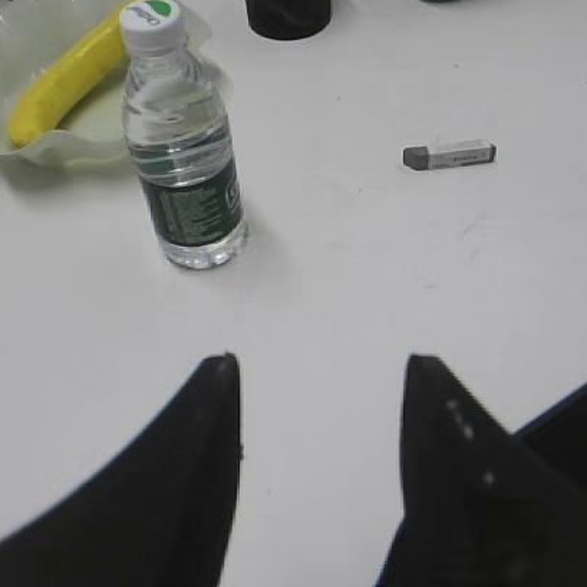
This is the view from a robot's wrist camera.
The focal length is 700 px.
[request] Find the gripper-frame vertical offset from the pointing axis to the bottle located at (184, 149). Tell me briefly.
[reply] Move the gripper 1.1 inches down.
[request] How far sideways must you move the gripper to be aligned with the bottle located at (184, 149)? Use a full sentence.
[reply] To be in line with the bottle located at (184, 149), the fingertips should slide 2.7 inches left.
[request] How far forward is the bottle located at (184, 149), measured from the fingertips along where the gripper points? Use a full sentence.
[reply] The forward distance from the fingertips along the gripper's pointing direction to the bottle located at (184, 149) is 10.6 inches.
